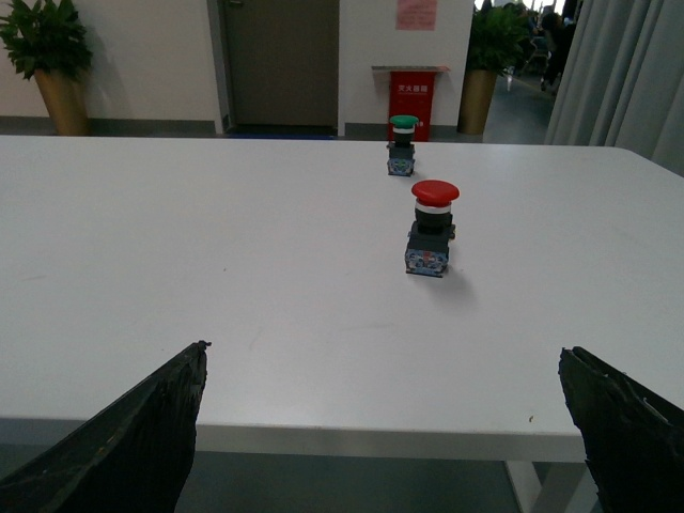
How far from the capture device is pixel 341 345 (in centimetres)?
30.0

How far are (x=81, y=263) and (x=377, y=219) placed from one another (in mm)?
297

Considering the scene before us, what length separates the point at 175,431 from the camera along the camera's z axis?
0.083m

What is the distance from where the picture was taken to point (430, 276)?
37.4cm

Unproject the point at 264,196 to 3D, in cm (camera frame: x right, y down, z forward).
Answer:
(-9.7, -8.2, 53.1)

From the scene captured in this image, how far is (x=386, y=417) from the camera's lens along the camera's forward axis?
9.73 inches

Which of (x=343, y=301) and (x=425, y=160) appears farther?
(x=425, y=160)

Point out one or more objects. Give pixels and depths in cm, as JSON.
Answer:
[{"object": "red-capped button", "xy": [433, 227], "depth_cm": 34.3}]

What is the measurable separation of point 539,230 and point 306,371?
0.315 m

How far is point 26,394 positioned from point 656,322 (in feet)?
1.465

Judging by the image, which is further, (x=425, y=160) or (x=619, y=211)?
(x=425, y=160)

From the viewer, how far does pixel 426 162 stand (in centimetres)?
64.2

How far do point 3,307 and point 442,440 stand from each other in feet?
1.128

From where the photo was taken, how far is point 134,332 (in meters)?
0.308

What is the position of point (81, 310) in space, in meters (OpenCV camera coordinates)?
(-0.204, 0.038, 0.331)

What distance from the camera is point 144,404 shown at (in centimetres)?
7.5

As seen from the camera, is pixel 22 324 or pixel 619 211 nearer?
pixel 22 324

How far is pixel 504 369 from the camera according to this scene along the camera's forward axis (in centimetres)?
28.1
